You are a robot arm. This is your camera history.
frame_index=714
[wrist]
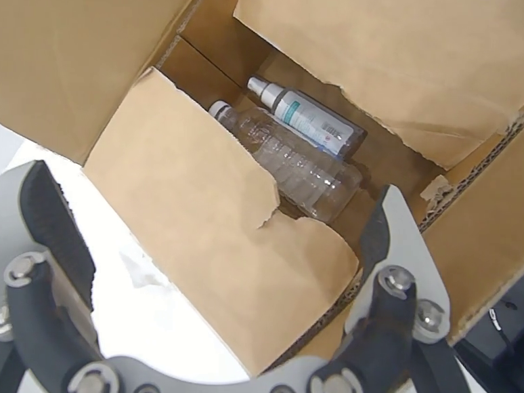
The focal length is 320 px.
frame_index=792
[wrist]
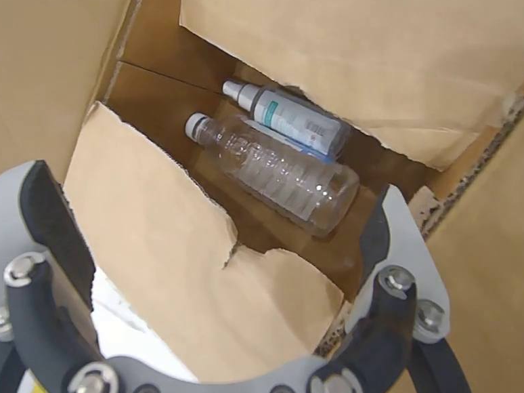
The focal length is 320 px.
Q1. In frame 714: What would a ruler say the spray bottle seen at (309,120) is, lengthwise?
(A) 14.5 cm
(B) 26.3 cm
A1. A

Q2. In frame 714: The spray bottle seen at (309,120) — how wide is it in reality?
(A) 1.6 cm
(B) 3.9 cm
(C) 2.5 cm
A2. B

